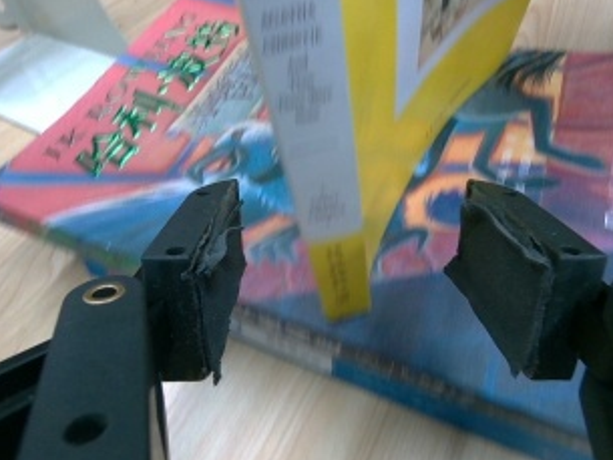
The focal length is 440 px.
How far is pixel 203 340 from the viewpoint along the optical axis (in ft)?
0.266

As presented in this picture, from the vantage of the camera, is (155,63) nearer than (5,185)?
No

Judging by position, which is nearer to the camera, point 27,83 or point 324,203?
point 324,203

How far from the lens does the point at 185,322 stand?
0.079m

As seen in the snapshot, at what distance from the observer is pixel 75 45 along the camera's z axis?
33.9 cm

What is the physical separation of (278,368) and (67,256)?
0.122 meters

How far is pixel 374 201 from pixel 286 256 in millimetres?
35

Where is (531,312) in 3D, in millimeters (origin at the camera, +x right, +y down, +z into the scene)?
(41, 15, 77)

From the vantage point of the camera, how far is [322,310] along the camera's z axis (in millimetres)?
133

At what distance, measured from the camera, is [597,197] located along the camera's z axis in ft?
0.484

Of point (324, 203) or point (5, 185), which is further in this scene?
point (5, 185)

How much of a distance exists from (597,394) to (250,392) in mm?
125

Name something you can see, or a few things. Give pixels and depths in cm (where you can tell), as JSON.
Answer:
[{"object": "yellow book", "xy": [304, 95]}, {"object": "flat book", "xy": [145, 115], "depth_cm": 19.7}]

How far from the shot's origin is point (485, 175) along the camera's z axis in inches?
6.28

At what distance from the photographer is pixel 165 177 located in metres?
0.174

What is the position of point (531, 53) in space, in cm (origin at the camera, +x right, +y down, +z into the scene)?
(10.6, -8.3, 20.0)

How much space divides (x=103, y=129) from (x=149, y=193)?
0.160 feet

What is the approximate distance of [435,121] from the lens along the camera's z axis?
165 millimetres
